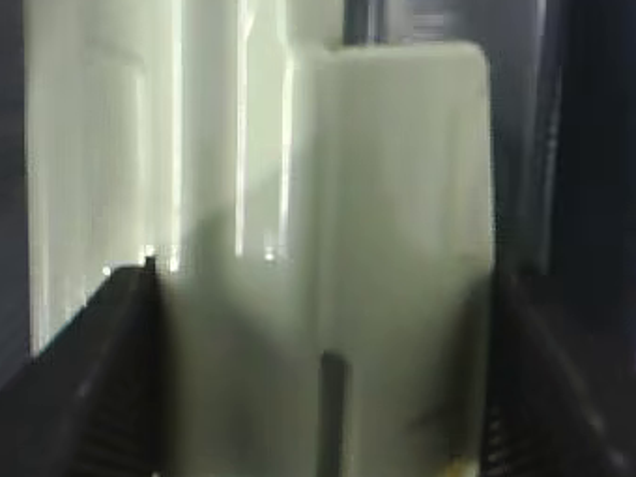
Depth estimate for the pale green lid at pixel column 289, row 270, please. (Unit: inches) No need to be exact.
4 in
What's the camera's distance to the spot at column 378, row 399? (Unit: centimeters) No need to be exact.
10 cm
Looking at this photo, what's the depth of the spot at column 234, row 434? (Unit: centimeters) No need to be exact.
10 cm
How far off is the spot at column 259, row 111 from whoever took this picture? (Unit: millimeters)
91 mm
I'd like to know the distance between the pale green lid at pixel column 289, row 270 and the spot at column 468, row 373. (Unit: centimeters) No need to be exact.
3 cm
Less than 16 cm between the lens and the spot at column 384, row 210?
yes
